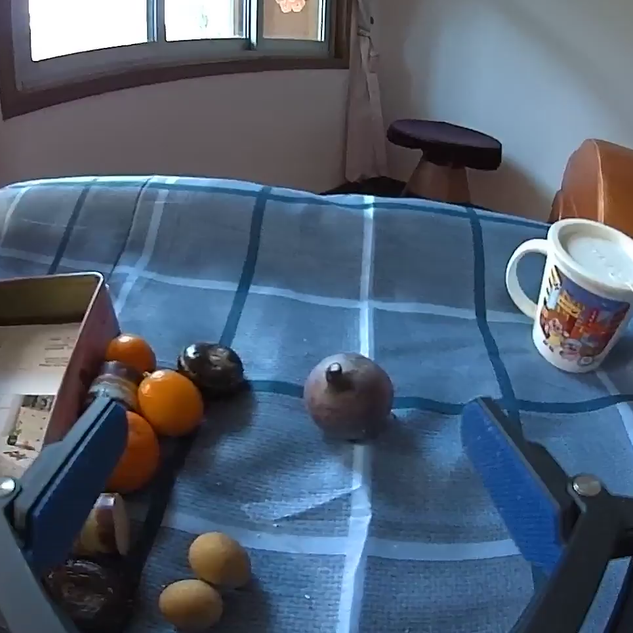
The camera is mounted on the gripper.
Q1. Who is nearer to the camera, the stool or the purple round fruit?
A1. the purple round fruit

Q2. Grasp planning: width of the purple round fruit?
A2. 5.3 cm

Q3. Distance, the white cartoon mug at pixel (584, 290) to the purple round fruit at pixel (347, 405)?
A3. 18.2 cm

